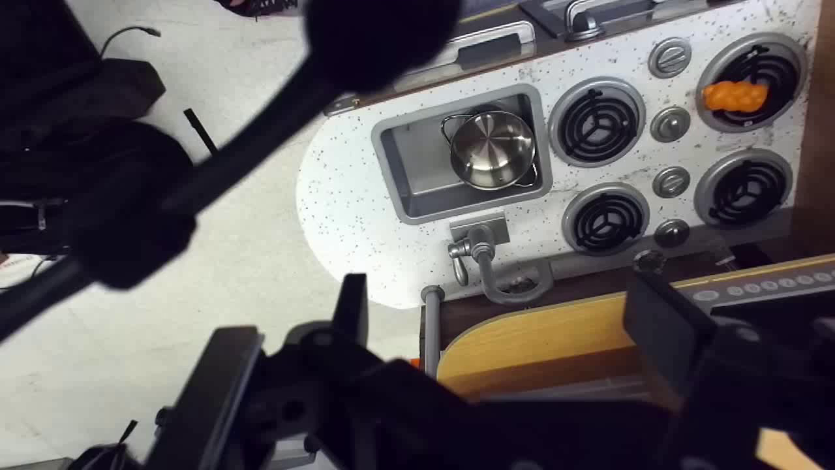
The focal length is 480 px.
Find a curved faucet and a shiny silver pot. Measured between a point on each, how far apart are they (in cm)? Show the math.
Curved faucet: at (486, 254), depth ≈ 73.6 cm
Shiny silver pot: at (493, 151), depth ≈ 74.3 cm
Difference in the image plane ≈ 16.1 cm
Depth difference = 74.3 − 73.6 = 0.7 cm
Total distance = √(difference in the image plane² + depth difference²) = √(16.1² + 0.7²) = 16.1 cm
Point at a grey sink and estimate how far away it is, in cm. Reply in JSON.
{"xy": [427, 159], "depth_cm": 78.7}
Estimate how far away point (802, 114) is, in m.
0.675
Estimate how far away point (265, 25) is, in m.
0.943
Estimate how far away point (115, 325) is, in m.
1.362
